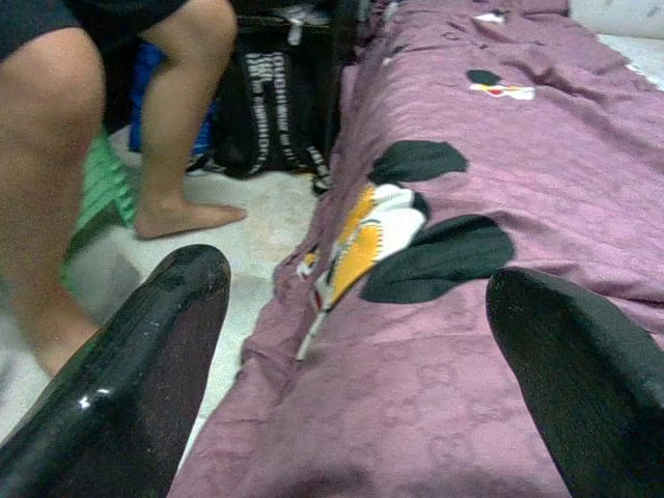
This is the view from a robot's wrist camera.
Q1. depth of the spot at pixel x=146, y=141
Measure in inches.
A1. about 31.4 in

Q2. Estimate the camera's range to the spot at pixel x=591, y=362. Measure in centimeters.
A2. about 6.6 cm

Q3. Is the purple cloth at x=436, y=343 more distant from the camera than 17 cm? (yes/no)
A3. yes

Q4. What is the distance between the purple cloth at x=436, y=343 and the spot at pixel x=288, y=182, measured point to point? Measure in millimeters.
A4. about 1012 mm

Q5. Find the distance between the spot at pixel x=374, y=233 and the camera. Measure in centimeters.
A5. about 34.5 cm

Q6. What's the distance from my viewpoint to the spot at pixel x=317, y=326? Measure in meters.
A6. about 0.336 m

